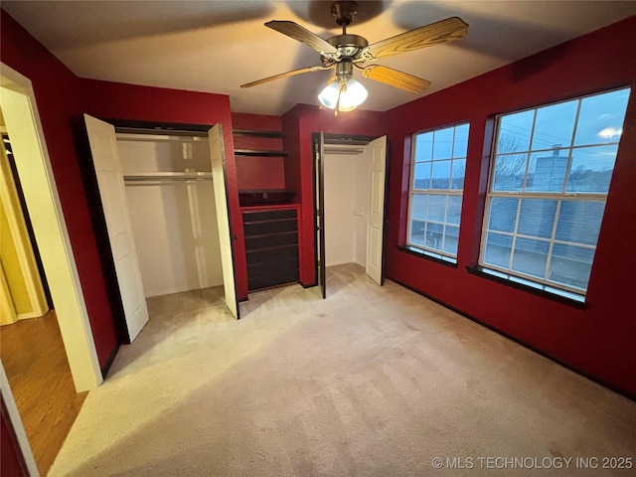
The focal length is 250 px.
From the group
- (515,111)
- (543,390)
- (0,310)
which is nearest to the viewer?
(543,390)

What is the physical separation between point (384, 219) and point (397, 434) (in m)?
2.40

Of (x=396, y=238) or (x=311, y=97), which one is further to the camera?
(x=396, y=238)

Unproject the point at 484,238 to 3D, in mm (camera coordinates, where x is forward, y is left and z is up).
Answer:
(2594, -1708, 5)

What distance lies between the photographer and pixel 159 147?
310 cm

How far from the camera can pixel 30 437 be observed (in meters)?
1.52

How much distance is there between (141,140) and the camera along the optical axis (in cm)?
301

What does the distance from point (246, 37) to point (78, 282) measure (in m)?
2.05

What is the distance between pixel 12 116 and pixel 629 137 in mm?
3743

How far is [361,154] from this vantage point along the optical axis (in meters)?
4.18

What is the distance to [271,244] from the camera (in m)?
3.41

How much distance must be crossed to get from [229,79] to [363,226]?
289 cm

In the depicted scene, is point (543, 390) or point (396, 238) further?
point (396, 238)

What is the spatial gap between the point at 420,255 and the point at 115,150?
350 centimetres

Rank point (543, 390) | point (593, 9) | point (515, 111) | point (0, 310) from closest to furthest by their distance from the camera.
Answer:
point (593, 9), point (543, 390), point (515, 111), point (0, 310)

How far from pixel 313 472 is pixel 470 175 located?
2716mm

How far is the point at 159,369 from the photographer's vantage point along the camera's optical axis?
6.81 ft

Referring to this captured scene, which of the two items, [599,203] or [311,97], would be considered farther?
[311,97]

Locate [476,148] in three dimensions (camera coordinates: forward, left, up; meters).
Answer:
(2.47, -1.55, 0.88)

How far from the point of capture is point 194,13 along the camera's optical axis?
1.41 metres

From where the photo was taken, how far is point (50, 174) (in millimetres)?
1593

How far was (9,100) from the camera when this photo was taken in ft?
4.71

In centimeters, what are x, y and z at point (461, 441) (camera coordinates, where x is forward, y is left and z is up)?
(146, -83, -117)
